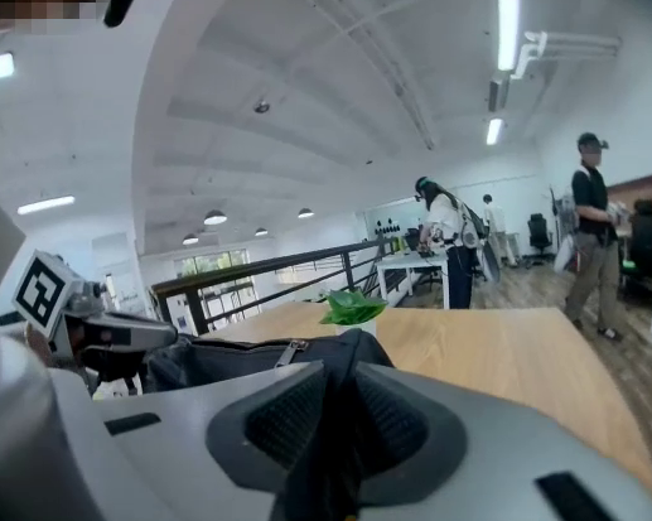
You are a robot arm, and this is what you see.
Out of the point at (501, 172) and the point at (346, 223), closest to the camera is the point at (501, 172).
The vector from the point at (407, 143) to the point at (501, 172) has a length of 2.55m.
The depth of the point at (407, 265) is 1.86m.
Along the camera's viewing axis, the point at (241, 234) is 6.52m out.
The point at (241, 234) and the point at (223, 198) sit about 1.40m from each other.
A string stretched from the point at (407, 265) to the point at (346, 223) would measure 5.04m.
